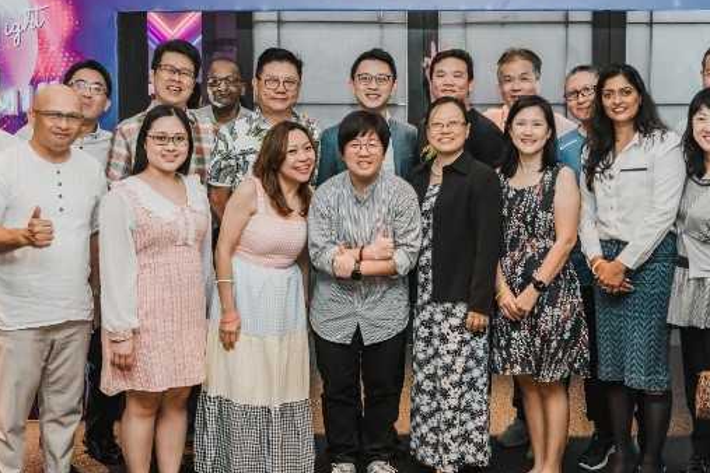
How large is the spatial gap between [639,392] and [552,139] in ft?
3.64

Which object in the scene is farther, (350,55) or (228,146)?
(350,55)

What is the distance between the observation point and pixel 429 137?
367cm

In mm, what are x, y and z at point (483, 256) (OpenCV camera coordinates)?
(515, 81, 3633)

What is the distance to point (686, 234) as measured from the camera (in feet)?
11.4

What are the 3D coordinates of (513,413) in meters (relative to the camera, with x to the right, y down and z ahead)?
(0.88, 0.98, 5.10)

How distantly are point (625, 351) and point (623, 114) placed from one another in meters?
0.96

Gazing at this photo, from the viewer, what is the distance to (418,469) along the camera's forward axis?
4.19m

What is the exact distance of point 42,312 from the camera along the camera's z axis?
3.48 metres

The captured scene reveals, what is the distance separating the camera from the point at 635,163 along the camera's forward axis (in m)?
3.56

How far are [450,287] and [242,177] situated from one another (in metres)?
1.15

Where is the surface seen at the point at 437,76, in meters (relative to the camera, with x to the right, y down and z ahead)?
(0.38, -0.75, 4.21)

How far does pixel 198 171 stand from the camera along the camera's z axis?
4298 millimetres

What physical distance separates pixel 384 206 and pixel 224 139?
955 mm

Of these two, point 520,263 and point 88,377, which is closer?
point 520,263

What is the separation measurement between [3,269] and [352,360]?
4.57ft

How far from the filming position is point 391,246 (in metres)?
3.67

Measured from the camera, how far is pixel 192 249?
357 centimetres

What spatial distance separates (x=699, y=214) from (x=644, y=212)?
0.72 ft

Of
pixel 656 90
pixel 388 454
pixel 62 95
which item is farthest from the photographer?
pixel 656 90

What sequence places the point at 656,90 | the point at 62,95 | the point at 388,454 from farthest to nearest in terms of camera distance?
the point at 656,90
the point at 388,454
the point at 62,95

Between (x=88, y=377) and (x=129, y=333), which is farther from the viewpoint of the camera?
(x=88, y=377)

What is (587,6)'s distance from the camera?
4.76 m
